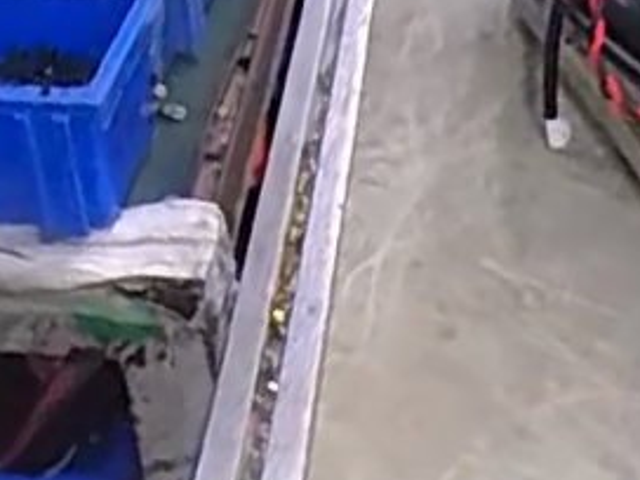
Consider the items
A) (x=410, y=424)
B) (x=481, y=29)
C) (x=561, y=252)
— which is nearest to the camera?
(x=410, y=424)

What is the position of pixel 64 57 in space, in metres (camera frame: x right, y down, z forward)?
(-0.115, -0.082, 0.608)

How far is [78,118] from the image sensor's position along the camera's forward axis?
0.526 meters

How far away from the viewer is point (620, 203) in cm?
61.0

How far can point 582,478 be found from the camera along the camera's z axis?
0.486 meters

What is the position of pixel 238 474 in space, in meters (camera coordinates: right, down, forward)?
(-0.030, 0.086, 0.505)

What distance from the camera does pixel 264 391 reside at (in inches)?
21.39

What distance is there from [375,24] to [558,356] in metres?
0.278

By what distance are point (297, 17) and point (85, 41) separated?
19.6 centimetres

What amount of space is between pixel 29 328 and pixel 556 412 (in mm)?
216

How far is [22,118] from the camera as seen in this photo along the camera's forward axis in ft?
1.735

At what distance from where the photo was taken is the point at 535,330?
0.547m

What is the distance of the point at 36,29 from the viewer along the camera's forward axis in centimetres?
61.2

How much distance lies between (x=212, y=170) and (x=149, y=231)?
0.058 meters

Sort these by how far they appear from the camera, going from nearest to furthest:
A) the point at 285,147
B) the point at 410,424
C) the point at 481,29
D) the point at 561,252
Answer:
the point at 410,424
the point at 561,252
the point at 285,147
the point at 481,29

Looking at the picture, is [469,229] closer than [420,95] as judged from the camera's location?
Yes

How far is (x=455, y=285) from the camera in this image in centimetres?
57.2

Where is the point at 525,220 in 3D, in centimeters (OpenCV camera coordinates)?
(9.0, -0.9, 60.1)

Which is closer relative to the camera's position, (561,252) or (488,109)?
(561,252)

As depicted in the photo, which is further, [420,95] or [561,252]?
[420,95]

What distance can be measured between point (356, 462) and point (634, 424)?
0.337 ft

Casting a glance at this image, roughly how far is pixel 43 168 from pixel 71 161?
0.042ft

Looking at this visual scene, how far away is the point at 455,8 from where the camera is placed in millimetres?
762
